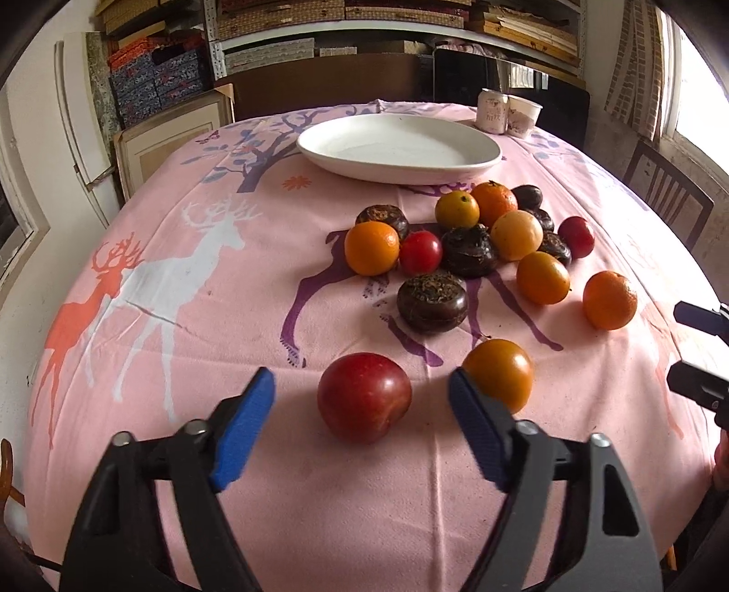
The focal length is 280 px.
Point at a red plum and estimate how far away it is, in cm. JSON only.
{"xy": [364, 396], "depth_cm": 10.1}
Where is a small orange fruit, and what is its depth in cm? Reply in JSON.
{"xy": [499, 373], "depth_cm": 10.7}
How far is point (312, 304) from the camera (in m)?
0.178
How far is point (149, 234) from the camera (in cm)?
23.7
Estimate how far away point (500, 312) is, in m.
0.169
